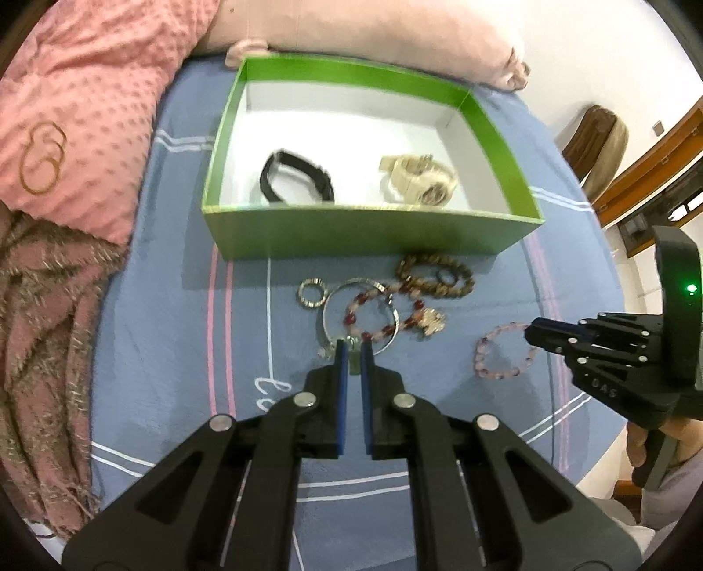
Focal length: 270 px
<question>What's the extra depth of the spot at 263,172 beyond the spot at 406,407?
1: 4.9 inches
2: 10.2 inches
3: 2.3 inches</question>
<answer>1</answer>
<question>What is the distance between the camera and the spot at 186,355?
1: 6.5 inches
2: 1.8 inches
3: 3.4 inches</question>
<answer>1</answer>
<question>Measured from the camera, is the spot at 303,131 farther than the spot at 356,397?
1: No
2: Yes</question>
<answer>2</answer>
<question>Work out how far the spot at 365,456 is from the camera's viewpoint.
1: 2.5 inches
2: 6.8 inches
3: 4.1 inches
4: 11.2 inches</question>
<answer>2</answer>
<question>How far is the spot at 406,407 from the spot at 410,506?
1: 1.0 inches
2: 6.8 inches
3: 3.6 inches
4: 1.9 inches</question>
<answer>2</answer>
